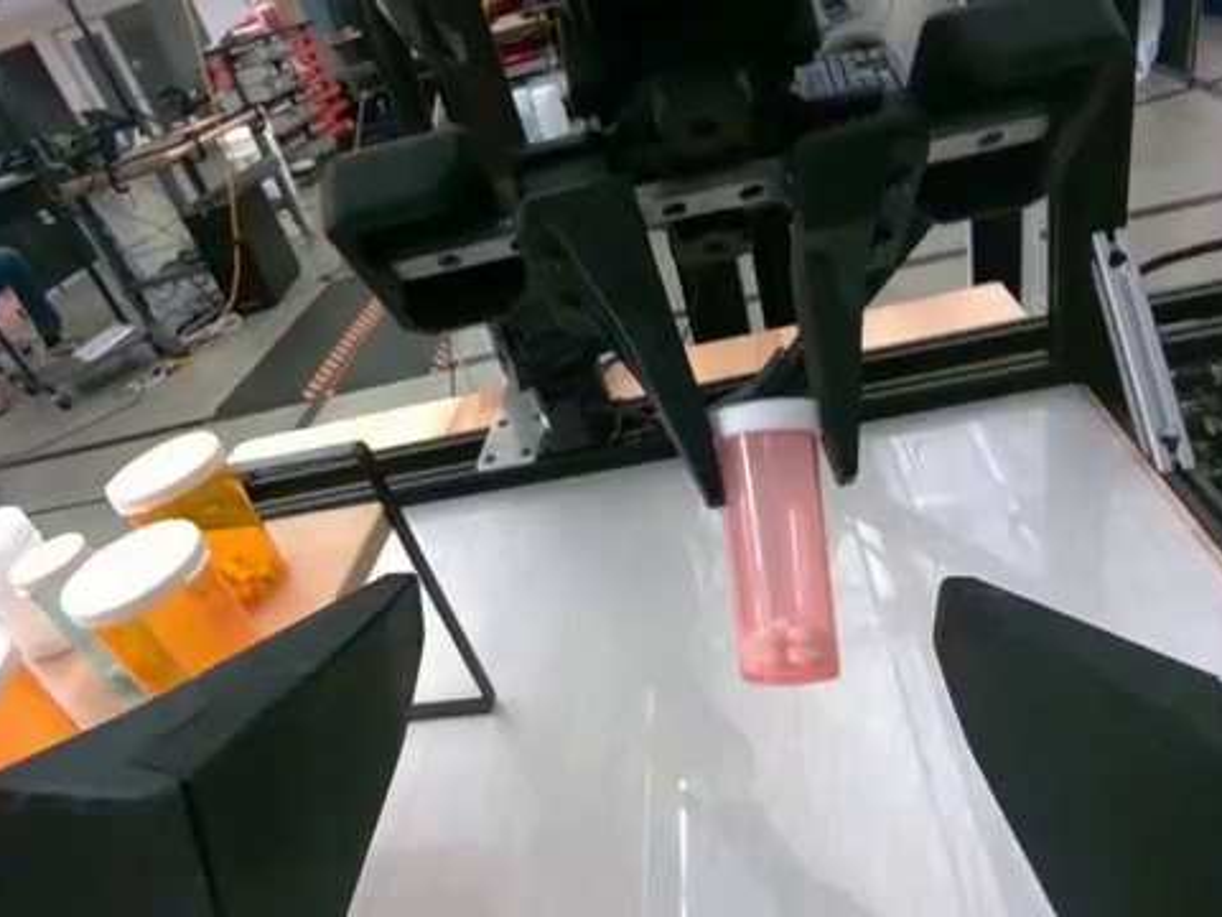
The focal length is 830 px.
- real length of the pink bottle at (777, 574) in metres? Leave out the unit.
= 0.062
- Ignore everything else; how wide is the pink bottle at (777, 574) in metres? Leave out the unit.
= 0.022
